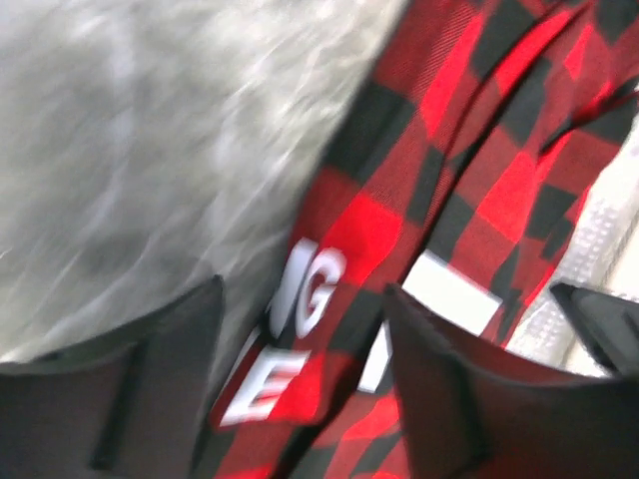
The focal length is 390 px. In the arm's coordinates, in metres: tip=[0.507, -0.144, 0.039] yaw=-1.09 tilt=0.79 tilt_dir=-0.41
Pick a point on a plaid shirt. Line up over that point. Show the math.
Plaid shirt: pixel (495, 107)
Spot straight below the gripper: (289, 278)
Gap right in the picture ~ 0.119 m
Gap up in the picture ~ 0.061 m
Picture right, in the arm's axes = (cos(yaw), sin(yaw)) = (cos(-1.09), sin(-1.09)) = (0.462, -0.887)
Picture up, in the arm's axes = (-sin(yaw), cos(yaw)) = (0.887, 0.462)
Move = gap right * picture right + gap up * picture up = 0.119 * (0.462, -0.887) + 0.061 * (0.887, 0.462) = (0.109, -0.077) m
New position = tip + move = (0.507, -0.144) + (0.109, -0.077) = (0.616, -0.221) m
Distance to move = sqrt(0.109**2 + (-0.077)**2) = 0.133 m
Lined up to begin with (within 0.02 m)? 0.133 >= 0.02, so no
